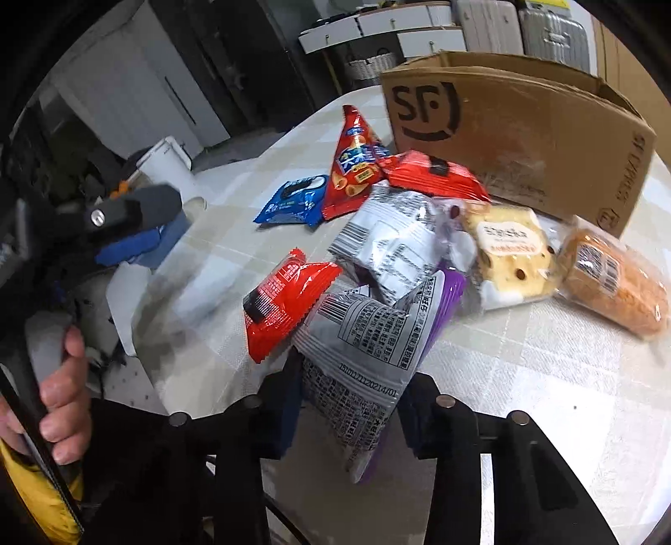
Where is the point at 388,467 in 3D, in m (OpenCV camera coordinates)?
(0.021, 0.093, 0.111)

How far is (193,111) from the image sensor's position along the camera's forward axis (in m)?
2.168

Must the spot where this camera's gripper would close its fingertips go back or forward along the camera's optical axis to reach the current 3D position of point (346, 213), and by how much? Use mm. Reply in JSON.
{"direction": "forward", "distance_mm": 96}

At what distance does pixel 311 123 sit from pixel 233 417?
1.650ft

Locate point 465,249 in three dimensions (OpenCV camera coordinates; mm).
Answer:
(62, -22, 124)

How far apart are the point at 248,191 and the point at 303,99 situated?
190.0 centimetres

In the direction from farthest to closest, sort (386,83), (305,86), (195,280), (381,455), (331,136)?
(305,86) → (331,136) → (195,280) → (386,83) → (381,455)

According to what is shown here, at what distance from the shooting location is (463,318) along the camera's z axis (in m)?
0.143

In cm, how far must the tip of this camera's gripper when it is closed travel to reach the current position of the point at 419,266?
6.3

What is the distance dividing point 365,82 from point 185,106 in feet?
8.006

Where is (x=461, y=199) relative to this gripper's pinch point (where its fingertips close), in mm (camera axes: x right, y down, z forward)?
(70, -94, 14)

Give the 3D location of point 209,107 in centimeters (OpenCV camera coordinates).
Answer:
(-159.0, -210.8, 208.7)

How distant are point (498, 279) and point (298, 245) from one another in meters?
0.163

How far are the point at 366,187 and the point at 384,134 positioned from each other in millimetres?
150

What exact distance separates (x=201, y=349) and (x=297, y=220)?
0.479 ft

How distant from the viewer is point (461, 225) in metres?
0.133

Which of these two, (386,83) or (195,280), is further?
(195,280)

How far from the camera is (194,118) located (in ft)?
7.454

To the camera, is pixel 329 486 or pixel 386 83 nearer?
pixel 329 486

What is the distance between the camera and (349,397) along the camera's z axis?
0.093 meters

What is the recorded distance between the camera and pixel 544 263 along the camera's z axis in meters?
0.122

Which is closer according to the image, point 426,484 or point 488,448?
point 488,448

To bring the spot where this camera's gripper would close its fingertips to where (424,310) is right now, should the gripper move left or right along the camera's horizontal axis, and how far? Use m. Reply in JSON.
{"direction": "right", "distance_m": 0.026}

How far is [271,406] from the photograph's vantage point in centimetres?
7.5

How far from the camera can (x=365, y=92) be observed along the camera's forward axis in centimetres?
45.2

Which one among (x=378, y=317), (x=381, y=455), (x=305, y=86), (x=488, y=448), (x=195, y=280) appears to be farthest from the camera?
(x=305, y=86)

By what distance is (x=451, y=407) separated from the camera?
7.3 cm
